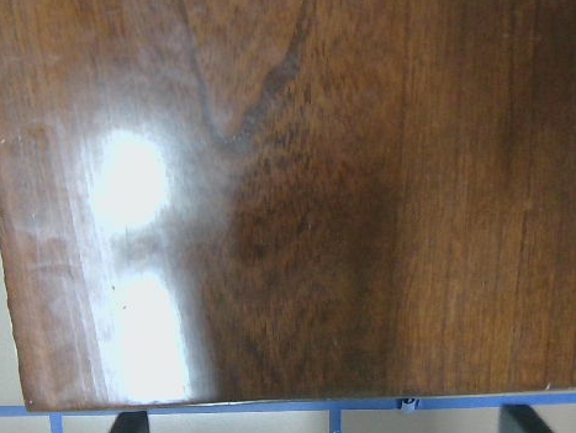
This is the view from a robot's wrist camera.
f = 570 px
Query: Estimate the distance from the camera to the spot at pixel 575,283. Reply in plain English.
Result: The distance from the camera to the spot at pixel 575,283 comes out to 24.3 centimetres.
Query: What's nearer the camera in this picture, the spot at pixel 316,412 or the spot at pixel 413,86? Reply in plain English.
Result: In the comparison between the spot at pixel 316,412 and the spot at pixel 413,86, the closer to the camera is the spot at pixel 413,86.
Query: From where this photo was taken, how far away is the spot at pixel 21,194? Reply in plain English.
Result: The spot at pixel 21,194 appears at a camera distance of 23.1 centimetres.
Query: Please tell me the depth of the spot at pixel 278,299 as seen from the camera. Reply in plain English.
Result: From the viewpoint of this photo, the spot at pixel 278,299 is 24.4 centimetres away.
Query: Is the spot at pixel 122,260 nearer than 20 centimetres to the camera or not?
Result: no
